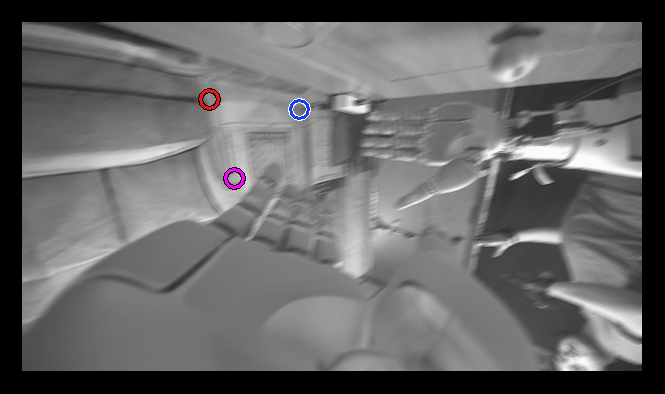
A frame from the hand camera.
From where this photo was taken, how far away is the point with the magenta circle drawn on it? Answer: 57.5 cm.
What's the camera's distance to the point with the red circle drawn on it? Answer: 50.6 cm.
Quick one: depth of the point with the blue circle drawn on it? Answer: 70.5 cm.
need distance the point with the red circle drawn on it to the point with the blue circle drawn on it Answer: 27.8 cm.
